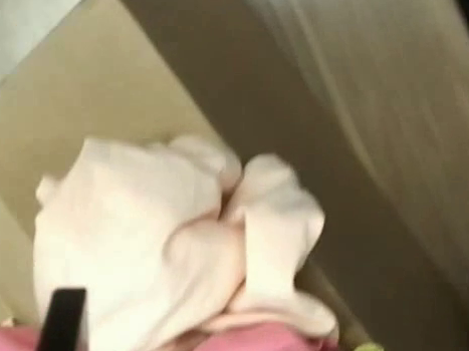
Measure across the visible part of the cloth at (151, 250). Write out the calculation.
Actual span ≈ 14.5 cm
Edge pixels: (34, 265), (320, 230)
Span in pixels = sqrt((320 - 34)^2 + (265 - 230)^2) = 288 px
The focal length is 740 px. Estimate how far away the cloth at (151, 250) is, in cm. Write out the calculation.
Depth = focal length * actual span / span in pixels = 740 * 14.5 / 288 = 37.3 cm
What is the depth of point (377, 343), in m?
0.396
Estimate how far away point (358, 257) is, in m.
0.457
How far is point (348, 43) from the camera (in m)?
0.608
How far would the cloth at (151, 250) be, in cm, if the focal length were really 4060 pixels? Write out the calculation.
Depth = focal length * actual span / span in pixels = 4060 * 14.5 / 288 = 204.4 cm
